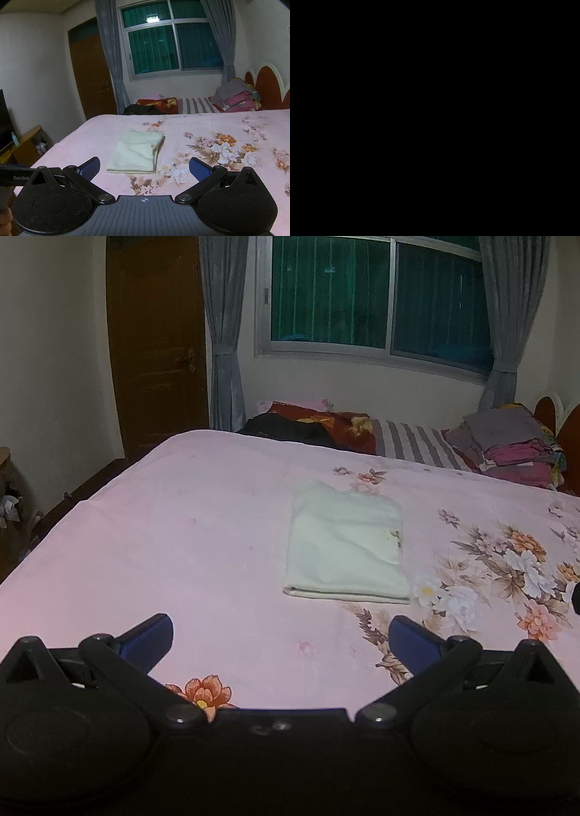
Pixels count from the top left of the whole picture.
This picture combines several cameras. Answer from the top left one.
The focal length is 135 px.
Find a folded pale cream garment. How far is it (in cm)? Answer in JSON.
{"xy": [136, 152], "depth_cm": 51.6}
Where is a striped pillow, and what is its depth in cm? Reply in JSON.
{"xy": [196, 107], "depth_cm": 170.9}
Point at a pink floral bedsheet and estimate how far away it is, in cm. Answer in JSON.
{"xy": [208, 127], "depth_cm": 65.7}
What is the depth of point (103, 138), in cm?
71.5
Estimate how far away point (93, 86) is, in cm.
240.6
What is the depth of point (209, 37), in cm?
168.8
